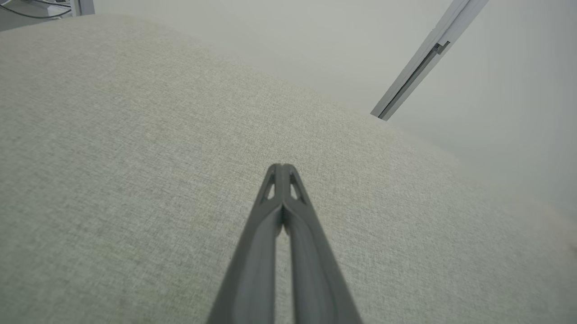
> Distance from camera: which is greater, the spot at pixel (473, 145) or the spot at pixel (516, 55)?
The spot at pixel (473, 145).
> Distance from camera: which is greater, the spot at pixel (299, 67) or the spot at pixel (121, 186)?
The spot at pixel (299, 67).
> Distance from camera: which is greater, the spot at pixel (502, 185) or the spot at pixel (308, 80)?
The spot at pixel (308, 80).
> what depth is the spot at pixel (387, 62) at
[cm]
60cm.
